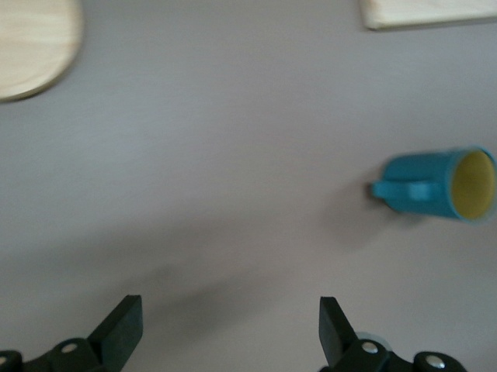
Determine if the end effector, advanced 6 centimeters along its pointing direction, would still be short of the handle. Answer yes or no.
Answer: yes
Which way and how far, horizontally and vertically, to line the fingers up with the cup? Answer in centimetres.
Answer: right 20.6 centimeters, up 5.6 centimeters
how much do i slide the jaws over and up or down so they're lined up on the handle
Answer in centimetres.
Answer: right 18.0 centimeters, up 4.9 centimeters
Going 9.5 centimeters along the direction the fingers point: short of the cup still? Answer yes or no.
Answer: yes
